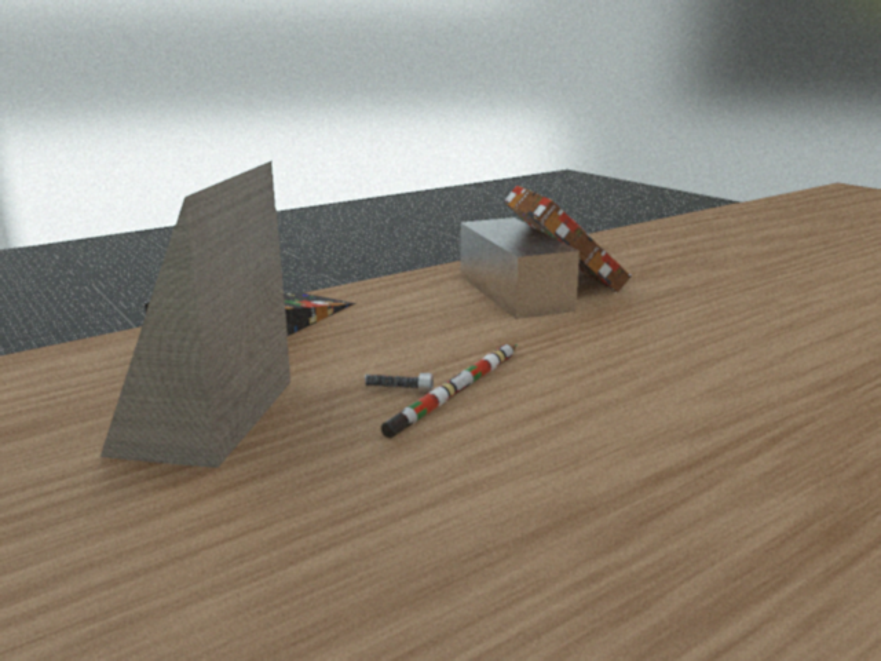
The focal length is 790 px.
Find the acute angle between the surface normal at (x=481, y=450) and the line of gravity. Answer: 0 deg
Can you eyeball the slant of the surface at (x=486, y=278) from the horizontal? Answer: 90 deg
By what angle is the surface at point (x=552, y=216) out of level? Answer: 90 deg
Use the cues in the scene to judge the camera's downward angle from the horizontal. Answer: 21 deg
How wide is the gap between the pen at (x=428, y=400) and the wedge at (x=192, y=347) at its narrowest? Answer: 75 millimeters
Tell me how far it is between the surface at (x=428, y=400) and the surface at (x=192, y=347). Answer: 140 millimeters
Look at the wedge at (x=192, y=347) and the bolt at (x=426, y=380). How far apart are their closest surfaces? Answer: 50 millimeters
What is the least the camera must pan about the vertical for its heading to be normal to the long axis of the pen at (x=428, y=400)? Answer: 56 deg
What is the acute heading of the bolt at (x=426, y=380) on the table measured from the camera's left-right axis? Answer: 9 deg
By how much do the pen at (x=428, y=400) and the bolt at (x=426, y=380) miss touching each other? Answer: 5 millimeters
